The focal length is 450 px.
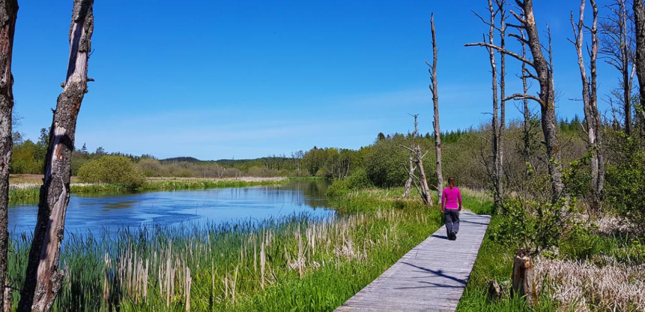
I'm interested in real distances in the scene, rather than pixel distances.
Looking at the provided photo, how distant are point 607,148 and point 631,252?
1242 centimetres

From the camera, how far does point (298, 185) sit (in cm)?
6372

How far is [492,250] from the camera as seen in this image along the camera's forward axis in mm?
8203

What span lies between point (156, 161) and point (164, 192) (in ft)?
117

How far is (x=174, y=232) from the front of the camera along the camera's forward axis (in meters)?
11.5

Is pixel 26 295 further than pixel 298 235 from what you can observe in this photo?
No

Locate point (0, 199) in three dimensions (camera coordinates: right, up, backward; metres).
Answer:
(-1.79, -0.24, -2.50)

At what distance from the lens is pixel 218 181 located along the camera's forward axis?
64.8 m

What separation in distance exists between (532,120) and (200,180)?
57196mm

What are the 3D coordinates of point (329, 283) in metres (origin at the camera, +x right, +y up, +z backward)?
(0.08, -1.61, -5.66)

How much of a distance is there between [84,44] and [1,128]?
51.7 inches

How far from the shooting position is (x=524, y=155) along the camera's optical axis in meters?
13.2

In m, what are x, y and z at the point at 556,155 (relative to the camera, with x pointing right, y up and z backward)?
(4.47, 0.01, -8.55)

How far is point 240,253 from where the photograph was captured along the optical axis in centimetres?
781

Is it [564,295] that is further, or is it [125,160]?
[125,160]

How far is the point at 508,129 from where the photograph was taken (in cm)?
3334

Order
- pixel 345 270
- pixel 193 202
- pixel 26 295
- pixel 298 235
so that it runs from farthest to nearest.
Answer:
pixel 193 202
pixel 298 235
pixel 345 270
pixel 26 295

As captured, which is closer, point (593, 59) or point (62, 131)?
point (62, 131)

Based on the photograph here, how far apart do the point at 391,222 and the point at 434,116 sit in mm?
6092

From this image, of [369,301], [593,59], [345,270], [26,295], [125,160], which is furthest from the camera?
[125,160]

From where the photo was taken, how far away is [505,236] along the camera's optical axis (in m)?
5.38

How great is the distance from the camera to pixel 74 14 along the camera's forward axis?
3621mm

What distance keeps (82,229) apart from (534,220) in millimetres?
13448
